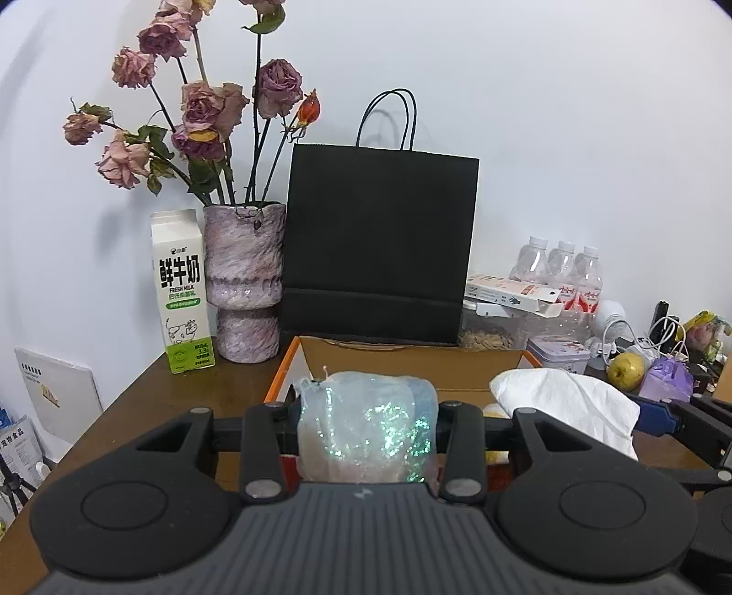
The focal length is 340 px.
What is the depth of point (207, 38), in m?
0.432
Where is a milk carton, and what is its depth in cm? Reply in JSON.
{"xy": [176, 234], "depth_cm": 40.7}
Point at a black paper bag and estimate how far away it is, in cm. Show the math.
Pixel: (379, 228)
Opposite edges: (285, 234), (469, 249)
Span in the image = sqrt((469 - 285)^2 + (249 - 234)^2) = 185 px
Actual span: about 24.9 cm
Distance = focal length * actual span / span in the image = 340 * 24.9 / 185 = 45.8 cm
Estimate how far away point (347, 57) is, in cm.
45.9
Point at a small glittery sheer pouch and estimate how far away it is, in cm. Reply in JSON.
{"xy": [364, 428], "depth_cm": 9.6}
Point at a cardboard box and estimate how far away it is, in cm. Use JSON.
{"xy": [497, 290], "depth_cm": 46.6}
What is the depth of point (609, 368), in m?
0.483
